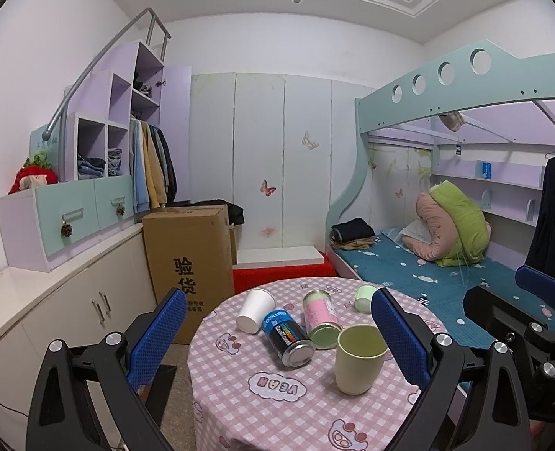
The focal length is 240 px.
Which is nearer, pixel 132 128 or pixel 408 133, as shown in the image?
pixel 132 128

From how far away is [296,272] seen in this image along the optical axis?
1.63 m

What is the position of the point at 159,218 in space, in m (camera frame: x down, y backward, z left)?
(-0.032, -1.102, 0.608)

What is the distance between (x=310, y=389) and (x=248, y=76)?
2012 millimetres

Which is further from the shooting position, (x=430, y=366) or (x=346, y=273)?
(x=346, y=273)

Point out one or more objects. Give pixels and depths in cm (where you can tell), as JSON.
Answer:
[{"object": "bunk bed", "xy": [451, 80]}, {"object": "wardrobe", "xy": [177, 130], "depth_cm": 159.9}, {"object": "small round table", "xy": [279, 410], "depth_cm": 27.6}]

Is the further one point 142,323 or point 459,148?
point 459,148

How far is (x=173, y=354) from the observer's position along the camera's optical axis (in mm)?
1195

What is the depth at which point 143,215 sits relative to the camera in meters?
1.27

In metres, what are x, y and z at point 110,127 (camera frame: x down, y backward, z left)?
(-0.516, -0.936, 0.885)

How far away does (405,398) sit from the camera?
25.9 centimetres

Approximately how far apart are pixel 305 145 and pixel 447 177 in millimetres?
1386

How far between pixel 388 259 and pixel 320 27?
7.008 feet

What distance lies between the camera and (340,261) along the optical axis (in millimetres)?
1691

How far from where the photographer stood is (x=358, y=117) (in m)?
1.77

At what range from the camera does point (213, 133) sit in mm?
1715

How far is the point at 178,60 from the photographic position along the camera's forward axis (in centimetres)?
152.1

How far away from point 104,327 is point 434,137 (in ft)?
9.43
